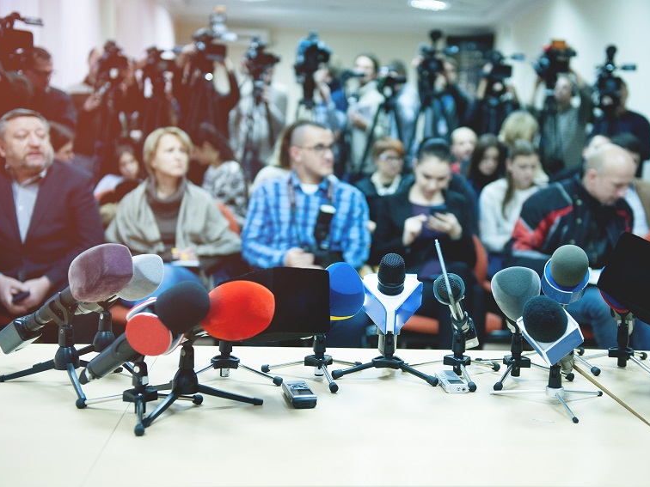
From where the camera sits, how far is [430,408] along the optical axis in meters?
1.61

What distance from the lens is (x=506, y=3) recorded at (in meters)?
6.10

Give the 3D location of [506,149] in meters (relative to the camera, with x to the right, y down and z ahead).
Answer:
(1.16, -0.61, 4.18)

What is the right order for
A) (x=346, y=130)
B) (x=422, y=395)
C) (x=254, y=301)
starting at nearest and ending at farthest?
(x=254, y=301) → (x=422, y=395) → (x=346, y=130)

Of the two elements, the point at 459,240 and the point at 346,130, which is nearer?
the point at 459,240

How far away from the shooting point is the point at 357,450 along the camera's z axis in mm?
1347

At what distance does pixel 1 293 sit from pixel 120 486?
253 centimetres

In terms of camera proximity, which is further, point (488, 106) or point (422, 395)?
point (488, 106)

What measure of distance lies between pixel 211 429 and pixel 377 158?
2.85 meters

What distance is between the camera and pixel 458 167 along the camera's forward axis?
4.32 metres

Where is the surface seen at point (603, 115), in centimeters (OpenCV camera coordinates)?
(183, -85, 432)

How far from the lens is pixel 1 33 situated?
3561 millimetres

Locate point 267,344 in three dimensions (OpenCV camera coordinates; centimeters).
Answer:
(-29, 51, 329)

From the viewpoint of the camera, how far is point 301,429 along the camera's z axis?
145 cm

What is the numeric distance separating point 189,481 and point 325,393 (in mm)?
572

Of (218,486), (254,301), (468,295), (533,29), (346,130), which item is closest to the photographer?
(218,486)

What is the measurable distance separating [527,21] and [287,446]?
5.78 m

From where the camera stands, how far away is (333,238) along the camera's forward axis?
11.2ft

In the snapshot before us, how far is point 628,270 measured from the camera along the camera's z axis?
6.20 feet

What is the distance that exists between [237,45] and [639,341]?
185 inches

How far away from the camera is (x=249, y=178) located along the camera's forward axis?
4.13 metres

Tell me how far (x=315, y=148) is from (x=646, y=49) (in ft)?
9.09
